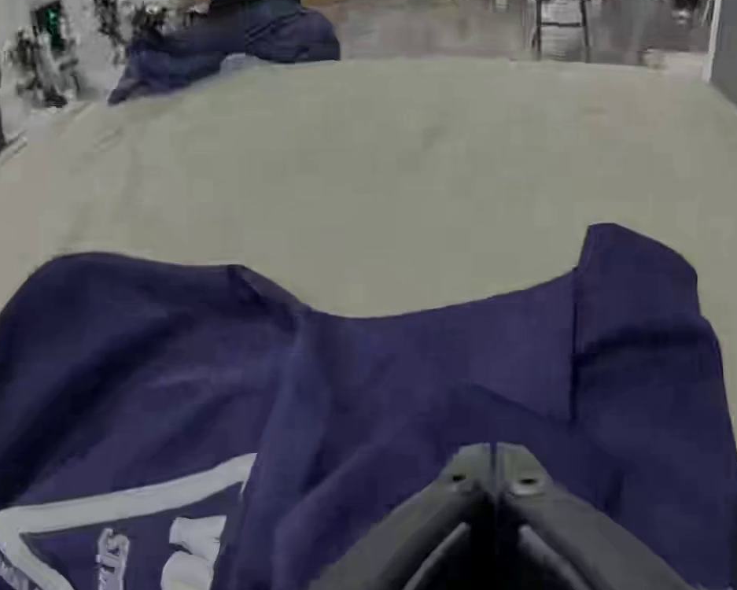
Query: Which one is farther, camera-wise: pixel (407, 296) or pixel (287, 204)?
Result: pixel (287, 204)
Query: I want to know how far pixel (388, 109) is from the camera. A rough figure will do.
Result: 61 cm
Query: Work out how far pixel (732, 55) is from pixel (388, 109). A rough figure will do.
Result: 59 cm
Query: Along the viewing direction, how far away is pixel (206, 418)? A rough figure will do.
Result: 27 cm
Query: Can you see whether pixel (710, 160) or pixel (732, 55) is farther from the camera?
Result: pixel (732, 55)
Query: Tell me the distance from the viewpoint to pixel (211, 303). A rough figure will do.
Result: 33 cm
